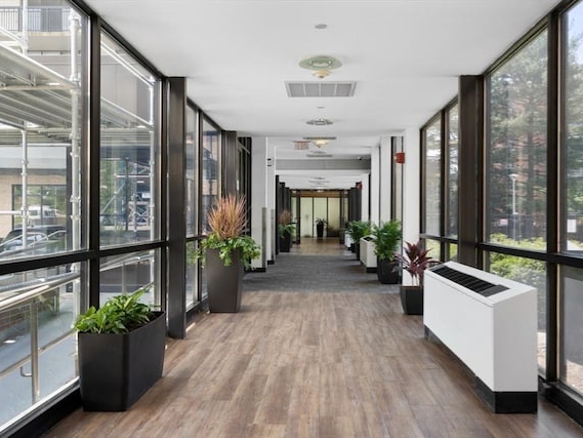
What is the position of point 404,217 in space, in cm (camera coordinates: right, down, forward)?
(169, -2, 775)

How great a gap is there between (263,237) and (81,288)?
7.36 meters

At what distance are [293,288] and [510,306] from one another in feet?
18.3

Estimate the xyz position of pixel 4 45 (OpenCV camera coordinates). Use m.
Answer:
(-1.50, -0.90, 2.74)

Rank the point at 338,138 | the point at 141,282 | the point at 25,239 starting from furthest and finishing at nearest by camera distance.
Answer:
1. the point at 338,138
2. the point at 141,282
3. the point at 25,239

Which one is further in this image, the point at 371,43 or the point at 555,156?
the point at 371,43

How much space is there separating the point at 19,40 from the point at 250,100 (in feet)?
11.3

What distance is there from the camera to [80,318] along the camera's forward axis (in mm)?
3265

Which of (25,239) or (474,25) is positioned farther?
(474,25)

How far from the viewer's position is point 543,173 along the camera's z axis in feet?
11.8

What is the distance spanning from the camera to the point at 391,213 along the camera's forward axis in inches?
392

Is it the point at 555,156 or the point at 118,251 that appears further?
the point at 118,251

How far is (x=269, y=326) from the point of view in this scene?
5662 millimetres

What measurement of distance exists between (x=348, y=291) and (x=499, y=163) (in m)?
4.12

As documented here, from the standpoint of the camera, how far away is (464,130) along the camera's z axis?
486cm

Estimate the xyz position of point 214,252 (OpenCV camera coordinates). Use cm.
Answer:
(-94, 42, 639)

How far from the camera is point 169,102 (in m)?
5.20

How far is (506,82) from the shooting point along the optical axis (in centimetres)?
431

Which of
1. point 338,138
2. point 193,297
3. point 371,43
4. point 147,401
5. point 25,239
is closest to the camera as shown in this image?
point 25,239

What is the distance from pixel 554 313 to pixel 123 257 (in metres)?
3.26

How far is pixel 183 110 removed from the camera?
5.19 metres

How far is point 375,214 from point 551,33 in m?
7.97

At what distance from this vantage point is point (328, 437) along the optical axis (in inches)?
110
